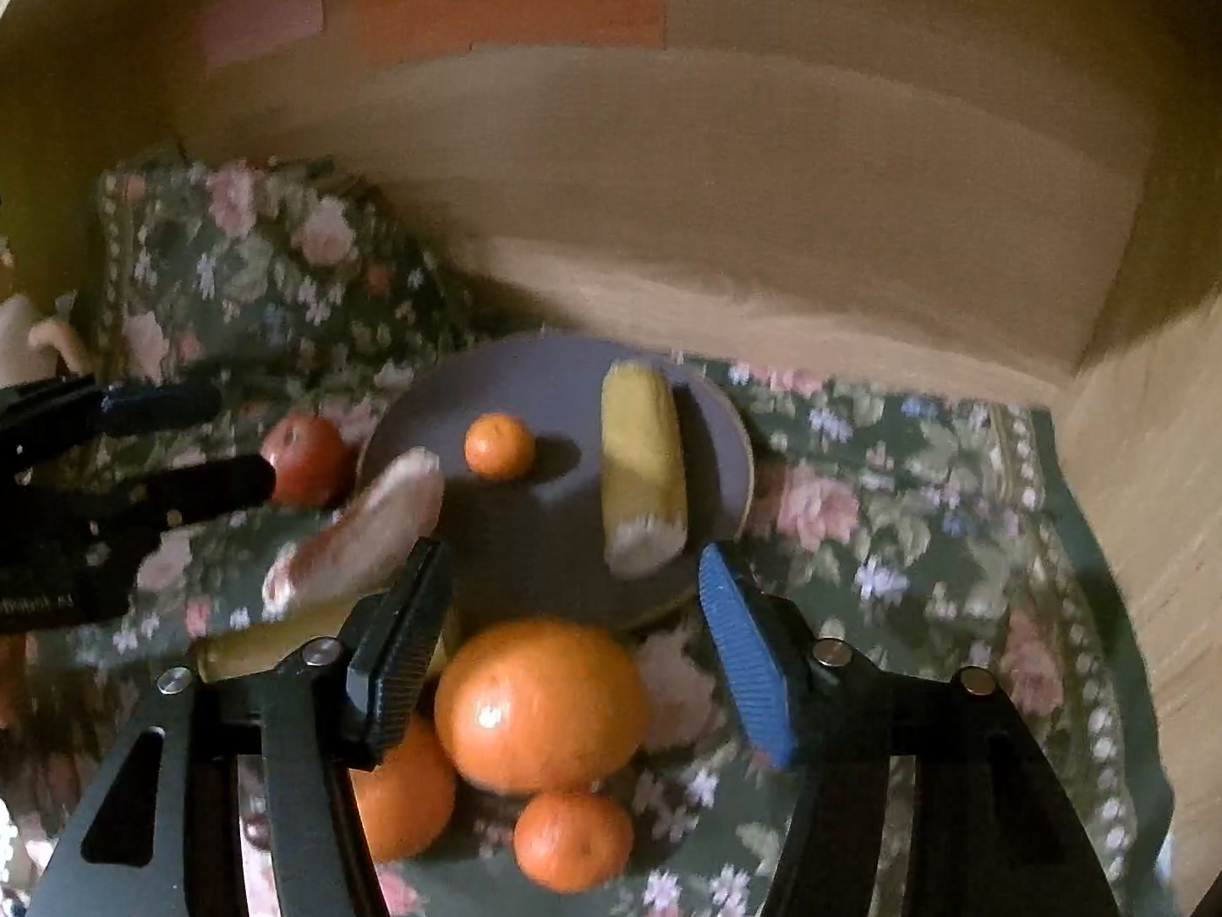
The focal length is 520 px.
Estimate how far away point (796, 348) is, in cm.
31.6
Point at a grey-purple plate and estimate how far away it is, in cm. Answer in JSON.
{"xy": [524, 540], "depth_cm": 23.2}
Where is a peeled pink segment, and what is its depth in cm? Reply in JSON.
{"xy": [355, 556], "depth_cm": 18.5}
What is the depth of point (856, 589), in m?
0.207
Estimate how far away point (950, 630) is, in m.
0.184
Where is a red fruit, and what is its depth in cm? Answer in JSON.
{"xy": [308, 453], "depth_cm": 23.1}
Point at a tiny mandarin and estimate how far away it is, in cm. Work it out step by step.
Position in the image: (501, 445)
Opposite edges: (464, 447), (534, 447)
Apparent span = 534 - 464 = 70 px
Physical span ≈ 3.4 cm
Depth = focal length × physical span / apparent span = 520 × 3.4 / 70 = 25.3 cm
